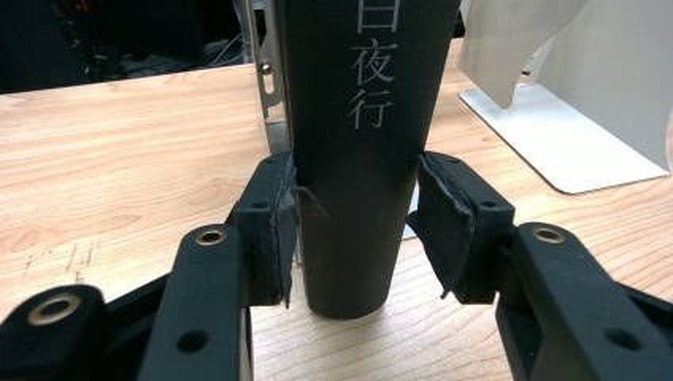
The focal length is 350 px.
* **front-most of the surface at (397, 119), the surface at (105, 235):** the surface at (397, 119)
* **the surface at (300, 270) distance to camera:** 18 centimetres
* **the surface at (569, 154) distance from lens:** 24 centimetres
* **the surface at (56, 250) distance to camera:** 18 centimetres
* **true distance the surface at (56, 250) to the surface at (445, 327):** 20 centimetres
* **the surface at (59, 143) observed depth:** 25 centimetres
